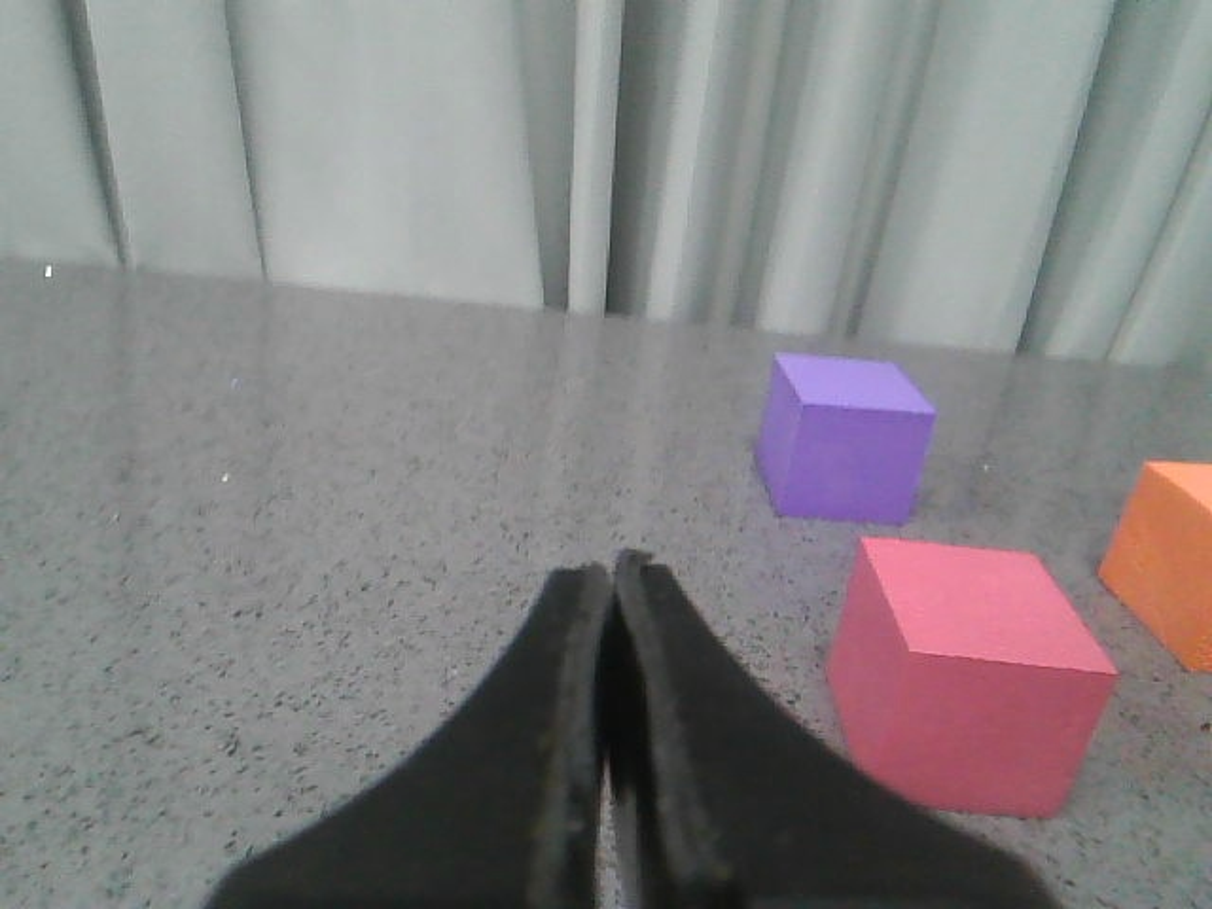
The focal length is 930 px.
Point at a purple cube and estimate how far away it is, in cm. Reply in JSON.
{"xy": [847, 425], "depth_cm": 41.4}
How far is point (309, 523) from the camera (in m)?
0.388
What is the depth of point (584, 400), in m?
0.532
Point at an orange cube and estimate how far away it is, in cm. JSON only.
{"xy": [1159, 553], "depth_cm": 37.9}
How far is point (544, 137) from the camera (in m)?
0.640
